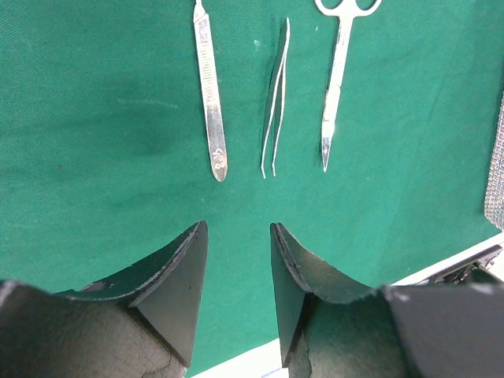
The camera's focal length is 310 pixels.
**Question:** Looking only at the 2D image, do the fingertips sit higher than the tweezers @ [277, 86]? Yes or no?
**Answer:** no

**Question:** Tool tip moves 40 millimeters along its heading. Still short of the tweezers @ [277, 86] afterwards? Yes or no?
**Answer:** yes

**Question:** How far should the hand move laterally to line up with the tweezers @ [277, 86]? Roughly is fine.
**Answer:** right: 2 centimeters

